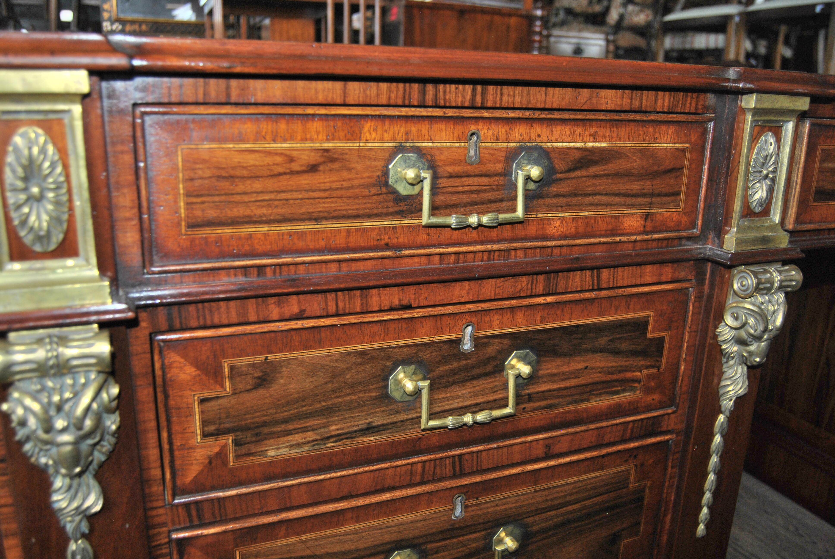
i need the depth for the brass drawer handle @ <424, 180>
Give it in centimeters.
It's 62.5 centimeters away.
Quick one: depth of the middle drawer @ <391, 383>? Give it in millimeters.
Somewhere near 663 millimeters.
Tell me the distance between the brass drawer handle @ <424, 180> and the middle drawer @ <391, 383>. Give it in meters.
Around 0.167 meters, point to point.
